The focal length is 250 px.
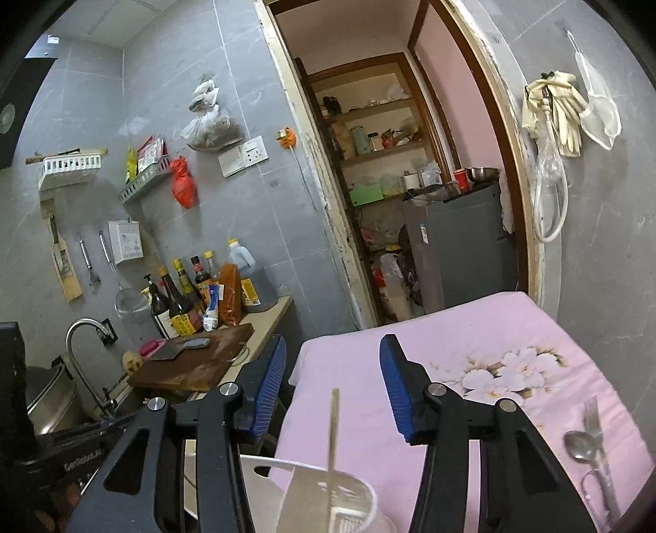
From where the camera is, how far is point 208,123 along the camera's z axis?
60.8 centimetres

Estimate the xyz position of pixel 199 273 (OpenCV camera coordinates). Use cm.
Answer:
(-47.5, -1.3, 83.4)

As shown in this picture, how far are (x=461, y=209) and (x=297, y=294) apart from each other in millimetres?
834

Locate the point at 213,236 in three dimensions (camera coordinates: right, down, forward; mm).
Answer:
(-416, -145, 827)

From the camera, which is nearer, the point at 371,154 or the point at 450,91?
the point at 450,91

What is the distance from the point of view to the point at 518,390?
9.45 inches

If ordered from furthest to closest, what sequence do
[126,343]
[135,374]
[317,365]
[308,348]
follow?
1. [126,343]
2. [135,374]
3. [308,348]
4. [317,365]

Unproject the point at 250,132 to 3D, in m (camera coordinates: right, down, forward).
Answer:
(-0.257, -0.470, 0.691)

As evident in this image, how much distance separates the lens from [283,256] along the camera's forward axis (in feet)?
2.702

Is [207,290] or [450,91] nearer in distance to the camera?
[207,290]

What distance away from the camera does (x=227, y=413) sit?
0.066 meters

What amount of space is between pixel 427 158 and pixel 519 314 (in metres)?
1.859

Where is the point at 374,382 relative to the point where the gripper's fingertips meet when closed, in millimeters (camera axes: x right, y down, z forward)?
(68, 129, 238)

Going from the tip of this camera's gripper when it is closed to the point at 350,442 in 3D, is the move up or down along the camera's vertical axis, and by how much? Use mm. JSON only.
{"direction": "down", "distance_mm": 176}

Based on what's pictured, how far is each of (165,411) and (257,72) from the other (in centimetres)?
93.5

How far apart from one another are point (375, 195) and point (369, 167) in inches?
12.37

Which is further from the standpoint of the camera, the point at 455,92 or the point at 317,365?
the point at 455,92

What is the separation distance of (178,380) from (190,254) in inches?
21.61

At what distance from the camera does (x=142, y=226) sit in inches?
31.78

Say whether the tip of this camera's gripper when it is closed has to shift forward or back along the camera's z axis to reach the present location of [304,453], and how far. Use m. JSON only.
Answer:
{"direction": "forward", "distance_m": 0.145}

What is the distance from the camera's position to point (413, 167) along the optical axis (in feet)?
6.145

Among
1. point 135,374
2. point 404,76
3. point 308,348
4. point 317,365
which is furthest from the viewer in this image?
point 404,76

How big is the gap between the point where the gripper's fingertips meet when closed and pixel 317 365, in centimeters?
33.9

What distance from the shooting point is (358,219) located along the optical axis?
191.7 cm

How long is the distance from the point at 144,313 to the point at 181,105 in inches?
31.26

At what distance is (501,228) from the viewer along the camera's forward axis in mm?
1032

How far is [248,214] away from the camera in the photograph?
78.6 centimetres
